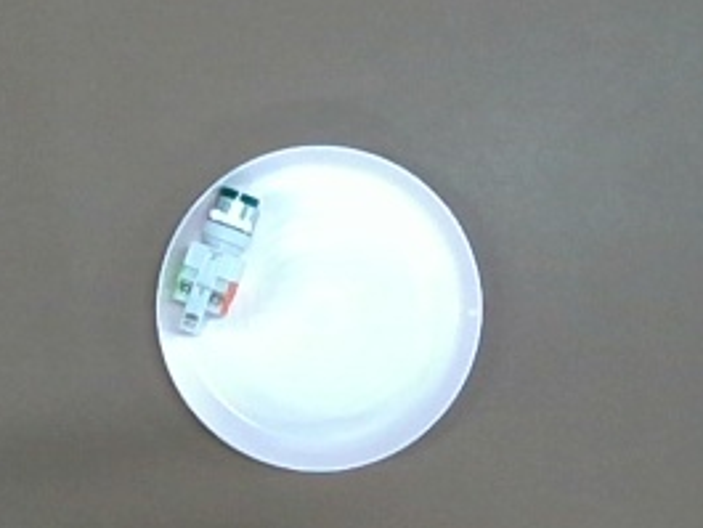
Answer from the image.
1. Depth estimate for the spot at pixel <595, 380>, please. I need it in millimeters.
605 millimeters.
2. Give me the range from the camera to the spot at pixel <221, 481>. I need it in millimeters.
597 millimeters.
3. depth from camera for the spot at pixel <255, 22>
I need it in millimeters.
602 millimeters.
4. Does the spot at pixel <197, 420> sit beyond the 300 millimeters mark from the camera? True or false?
True.
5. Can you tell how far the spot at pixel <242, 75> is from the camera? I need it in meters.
0.602 meters.
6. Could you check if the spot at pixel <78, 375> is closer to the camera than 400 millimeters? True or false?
False.
